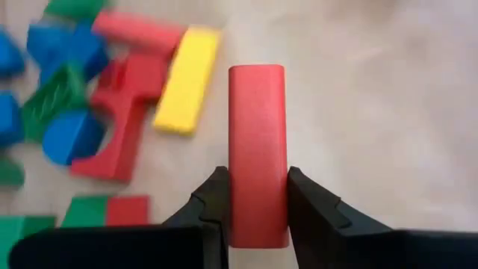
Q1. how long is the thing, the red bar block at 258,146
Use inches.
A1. around 2.8 inches

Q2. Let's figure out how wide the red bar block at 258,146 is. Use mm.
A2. I'd say 22 millimetres.

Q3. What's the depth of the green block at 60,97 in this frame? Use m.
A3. The depth is 0.168 metres.

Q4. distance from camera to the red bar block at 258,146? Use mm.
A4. Maybe 93 millimetres.

